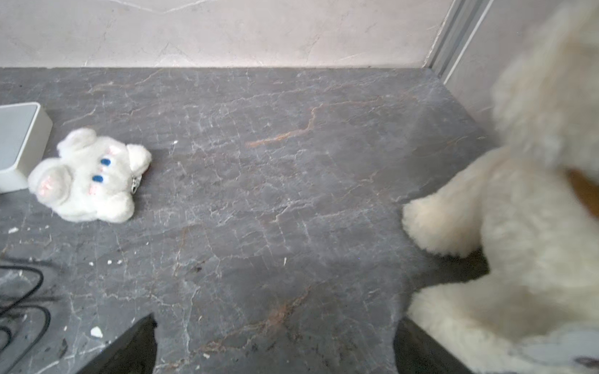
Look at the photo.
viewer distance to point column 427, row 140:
306 mm
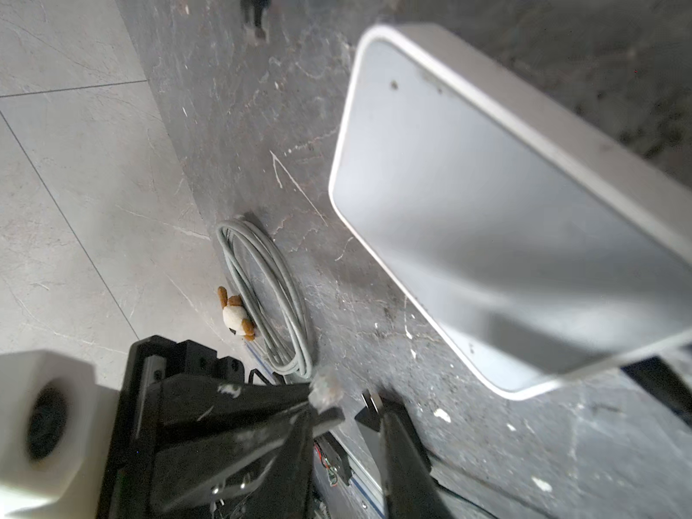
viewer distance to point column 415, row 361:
171 mm
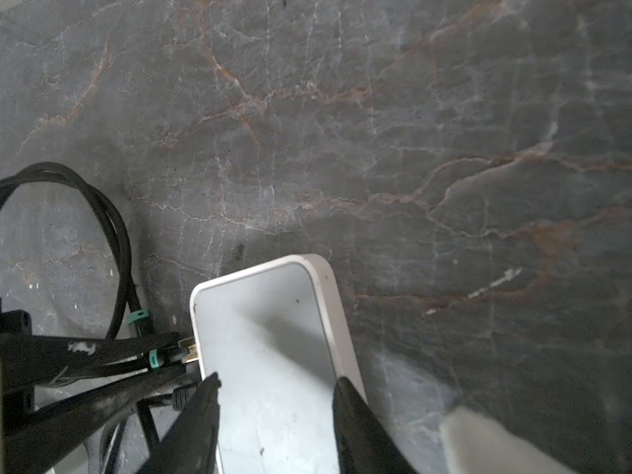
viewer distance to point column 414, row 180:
114 mm
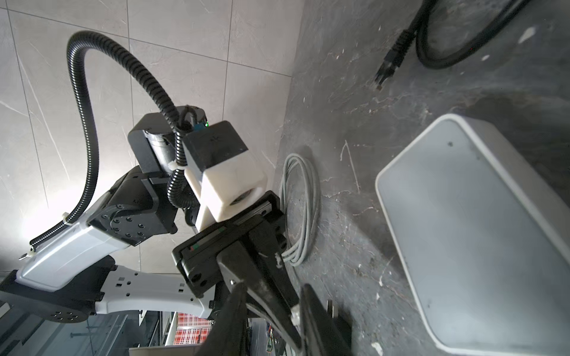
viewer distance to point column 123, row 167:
620 mm
